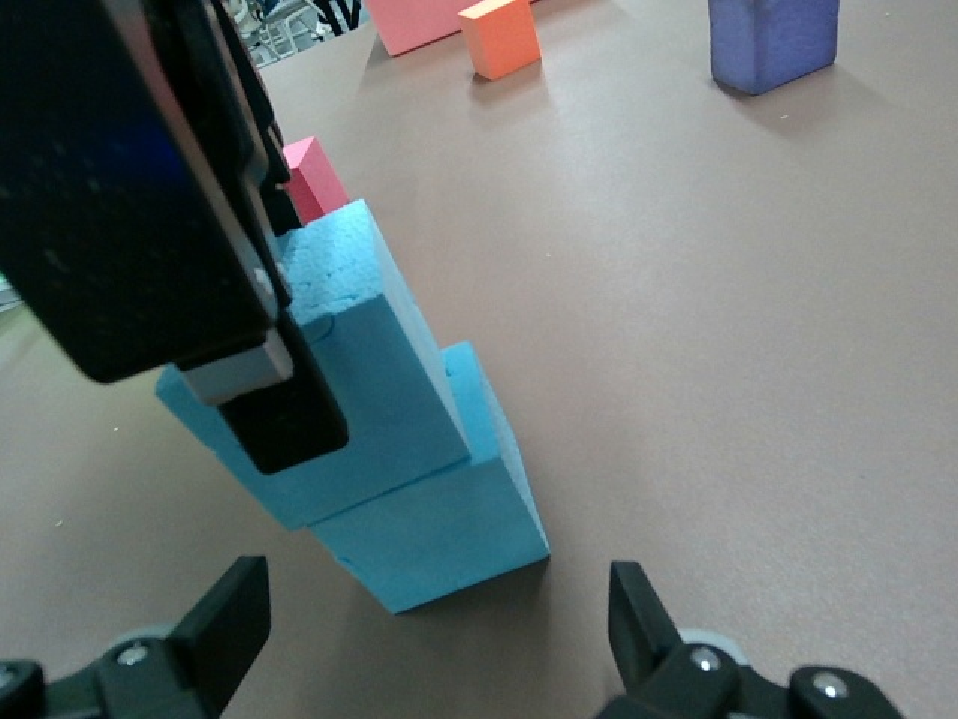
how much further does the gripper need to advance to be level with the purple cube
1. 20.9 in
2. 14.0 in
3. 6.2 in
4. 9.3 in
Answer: 4
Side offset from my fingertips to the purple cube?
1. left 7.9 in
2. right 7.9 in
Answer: 2
